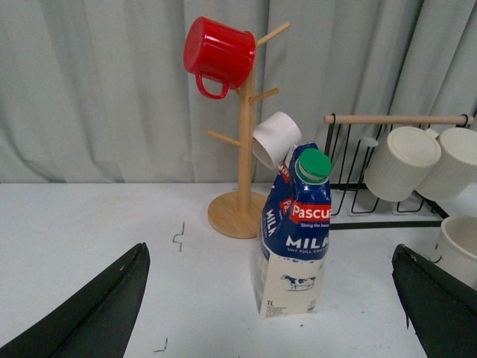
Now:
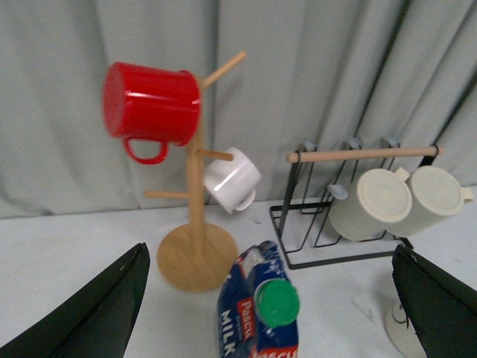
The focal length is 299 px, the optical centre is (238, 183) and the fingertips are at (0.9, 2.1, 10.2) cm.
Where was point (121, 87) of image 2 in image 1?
[200, 34]
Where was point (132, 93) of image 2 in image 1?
[208, 36]
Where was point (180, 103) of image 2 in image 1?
[241, 51]
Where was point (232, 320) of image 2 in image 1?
[275, 214]
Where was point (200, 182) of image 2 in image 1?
[250, 131]
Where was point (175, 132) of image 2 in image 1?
[234, 74]
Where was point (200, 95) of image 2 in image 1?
[255, 48]
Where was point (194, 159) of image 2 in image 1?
[246, 106]
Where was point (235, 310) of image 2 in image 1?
[277, 207]
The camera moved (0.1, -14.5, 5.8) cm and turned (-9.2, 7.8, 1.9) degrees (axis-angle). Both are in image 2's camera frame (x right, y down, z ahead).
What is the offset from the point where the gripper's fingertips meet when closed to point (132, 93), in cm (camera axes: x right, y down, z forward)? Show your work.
Match in image 1: (208, 36)
Lens distortion: small
With the camera's turn undone = (208, 36) rotated by (9.2, -7.8, -1.9) degrees = (154, -32)
Shift in y = -32 - 93 = -125 px
Pixels from centre = -32 - 183 = -215 px
Depth = (focal length · move down - pixels from centre · move ahead) / shift = (299 · (-14.5) - (-215) · 5.8) / (-125) = (-4335.5 - (-1247)) / (-125) = -3088.5 / (-125) = 24.7 cm
Right of the camera = (x - centre x) · depth / focal length = (132 - 238) · 24.7 / 299 = -8.8 cm
Down from the camera = (y - centre y) · depth / focal length = (93 - 183) · 24.7 / 299 = -7.4 cm
From the fingertips = (right, down, depth) - fingertips = (-8.8, -7.4, 24.7) - (0.9, 2.1, 10.2) = (-9.7, -9.5, 14.5) cm
Between the fingers? no
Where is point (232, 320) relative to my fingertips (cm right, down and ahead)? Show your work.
Match in image 1: (275, 214)
Lens distortion: small
With the camera's turn undone = (275, 214) rotated by (9.2, -7.8, -1.9) degrees = (234, 165)
Shift in y = 165 - 320 = -155 px
Pixels from centre = 165 - 183 = -18 px
Depth = (focal length · move down - pixels from centre · move ahead) / shift = (299 · (-14.5) - (-18) · 5.8) / (-155) = (-4335.5 - (-104.4)) / (-155) = -4231.1 / (-155) = 27.3 cm
Right of the camera = (x - centre x) · depth / focal length = (232 - 238) · 27.3 / 299 = -0.5 cm
Down from the camera = (y - centre y) · depth / focal length = (320 - 183) · 27.3 / 299 = 12.5 cm
From the fingertips = (right, down, depth) - fingertips = (-0.5, 12.5, 27.3) - (0.9, 2.1, 10.2) = (-1.4, 10.4, 17.1) cm
Between the fingers? no
